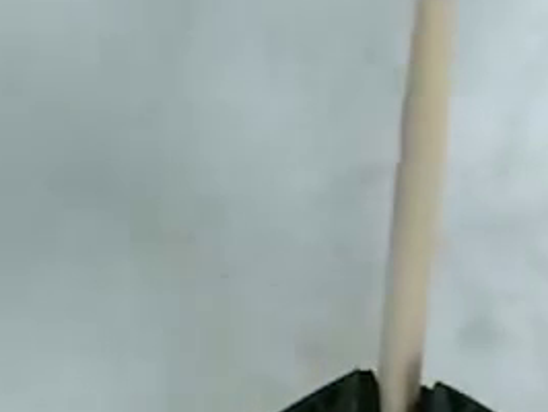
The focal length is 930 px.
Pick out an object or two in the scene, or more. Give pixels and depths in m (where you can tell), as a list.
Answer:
- single wooden chopstick (411, 213)
- white bench (17, 110): 0.165 m

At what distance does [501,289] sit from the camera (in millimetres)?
162

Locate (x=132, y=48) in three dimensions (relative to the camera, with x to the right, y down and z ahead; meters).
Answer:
(-0.022, -0.025, 0.160)

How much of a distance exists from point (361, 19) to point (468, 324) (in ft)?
0.184

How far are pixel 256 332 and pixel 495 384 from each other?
0.147 feet

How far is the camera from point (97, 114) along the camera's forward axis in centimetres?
16.3

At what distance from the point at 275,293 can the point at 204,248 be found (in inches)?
0.57

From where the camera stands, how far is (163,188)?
16.5cm

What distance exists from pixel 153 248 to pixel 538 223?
0.221 feet

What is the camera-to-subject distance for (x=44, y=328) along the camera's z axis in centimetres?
17.5

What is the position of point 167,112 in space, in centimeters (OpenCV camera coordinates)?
(-1.7, -1.5, 16.2)

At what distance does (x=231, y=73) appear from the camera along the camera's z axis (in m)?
0.158

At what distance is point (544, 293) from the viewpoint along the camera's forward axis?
0.161m

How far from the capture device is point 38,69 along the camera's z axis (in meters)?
0.163

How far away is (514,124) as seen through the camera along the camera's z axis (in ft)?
0.505
